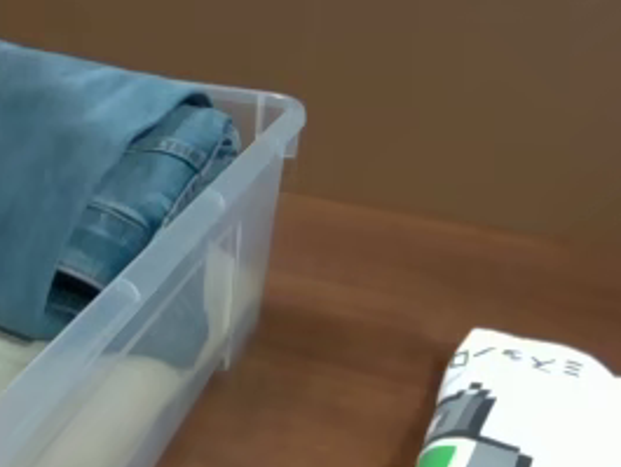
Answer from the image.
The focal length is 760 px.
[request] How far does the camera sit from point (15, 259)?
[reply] 0.331 metres.
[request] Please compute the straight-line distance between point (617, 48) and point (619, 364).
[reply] 0.226 metres.
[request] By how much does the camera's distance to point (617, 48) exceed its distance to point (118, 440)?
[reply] 0.258 metres.
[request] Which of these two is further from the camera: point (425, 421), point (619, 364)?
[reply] Point (619, 364).
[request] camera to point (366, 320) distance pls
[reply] 0.487 metres.
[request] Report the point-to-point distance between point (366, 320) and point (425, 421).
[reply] 0.098 metres.
